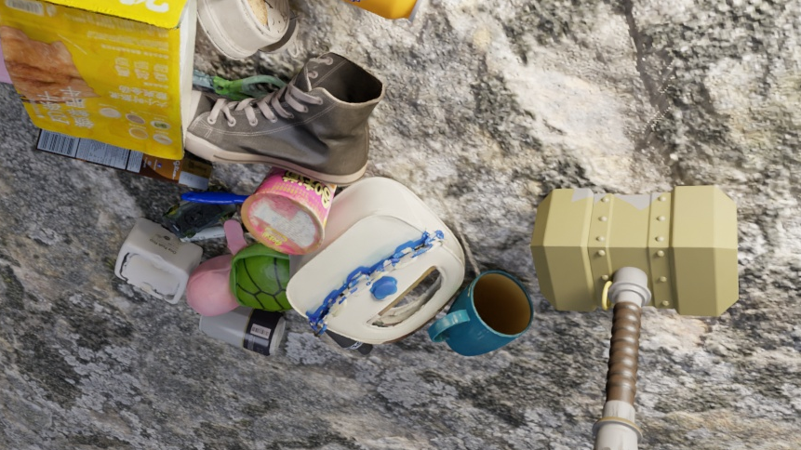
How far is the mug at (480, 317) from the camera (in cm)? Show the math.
Endpoints: (518, 279), (454, 351)
Real span ≈ 11.7 cm
Span in pixels = √((518 − 454)² + (351 − 279)²) = 96 px
Focal length ≈ 850 px
Depth = focal length × real span ÷ span in pixels = 850 × 11.7 ÷ 96 = 103.6 cm
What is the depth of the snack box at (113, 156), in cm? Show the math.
Endpoints: (38, 134), (210, 176)
Real span ≈ 21.6 cm
Span in pixels = √((210 − 38)² + (176 − 134)²) = 177 px
Depth = focal length × real span ÷ span in pixels = 850 × 21.6 ÷ 177 = 103.7 cm
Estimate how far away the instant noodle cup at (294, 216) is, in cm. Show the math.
Endpoints: (241, 206), (324, 231)
Real span ≈ 9.8 cm
Span in pixels = √((324 − 241)² + (231 − 206)²) = 87 px
Depth = focal length × real span ÷ span in pixels = 850 × 9.8 ÷ 87 = 95.7 cm
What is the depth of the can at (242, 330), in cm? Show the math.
Endpoints: (199, 319), (284, 334)
Real span ≈ 12.5 cm
Span in pixels = √((284 − 199)² + (334 − 319)²) = 86 px
Depth = focal length × real span ÷ span in pixels = 850 × 12.5 ÷ 86 = 123.5 cm
